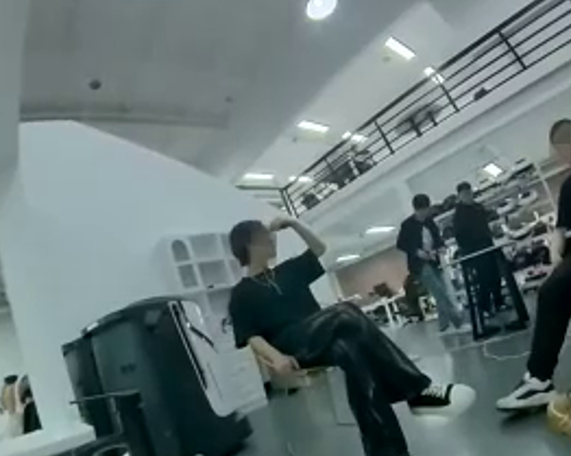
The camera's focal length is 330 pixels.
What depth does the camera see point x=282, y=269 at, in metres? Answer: The depth is 1.882 metres.
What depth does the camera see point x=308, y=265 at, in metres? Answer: The depth is 1.957 metres.
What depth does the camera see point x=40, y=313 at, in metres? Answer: The depth is 1.576 metres.
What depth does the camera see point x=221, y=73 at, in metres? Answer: The depth is 6.470 metres.
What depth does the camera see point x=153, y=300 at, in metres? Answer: The depth is 1.675 metres.
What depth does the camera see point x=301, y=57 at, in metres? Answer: The depth is 6.834 metres.
